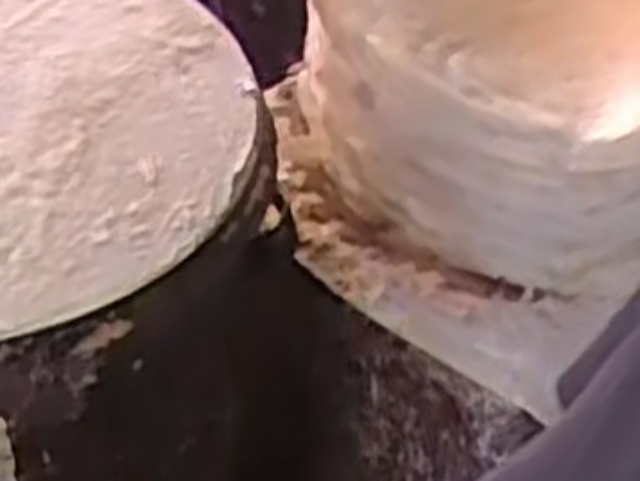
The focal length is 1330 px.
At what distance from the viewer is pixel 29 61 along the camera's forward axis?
2.526ft

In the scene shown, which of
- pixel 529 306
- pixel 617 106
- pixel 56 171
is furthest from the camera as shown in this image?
pixel 529 306

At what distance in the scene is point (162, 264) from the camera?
0.670m

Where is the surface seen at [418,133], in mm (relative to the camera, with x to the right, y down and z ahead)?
(63, -69, 888)

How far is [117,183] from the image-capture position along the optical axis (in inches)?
27.85

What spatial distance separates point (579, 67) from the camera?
0.921m

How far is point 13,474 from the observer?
693 mm

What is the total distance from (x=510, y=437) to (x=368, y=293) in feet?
0.477

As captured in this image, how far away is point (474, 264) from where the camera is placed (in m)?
0.974

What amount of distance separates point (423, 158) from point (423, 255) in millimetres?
110

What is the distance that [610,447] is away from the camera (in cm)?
30.1

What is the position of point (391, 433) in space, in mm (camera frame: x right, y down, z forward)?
(55, 150, 1038)

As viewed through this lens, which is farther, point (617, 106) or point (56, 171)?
point (617, 106)

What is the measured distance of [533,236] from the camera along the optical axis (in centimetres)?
92.8

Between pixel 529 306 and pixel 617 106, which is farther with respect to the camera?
pixel 529 306

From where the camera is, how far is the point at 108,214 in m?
0.688

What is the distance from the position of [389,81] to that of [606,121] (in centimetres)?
13.9

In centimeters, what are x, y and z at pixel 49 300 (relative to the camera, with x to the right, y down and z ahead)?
(-13.2, 2.9, 63.9)

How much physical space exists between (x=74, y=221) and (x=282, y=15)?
1208mm

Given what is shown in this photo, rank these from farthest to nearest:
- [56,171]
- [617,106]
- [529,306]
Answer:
[529,306], [617,106], [56,171]

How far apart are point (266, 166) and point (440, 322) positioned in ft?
0.877

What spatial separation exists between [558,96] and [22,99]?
1.170 feet
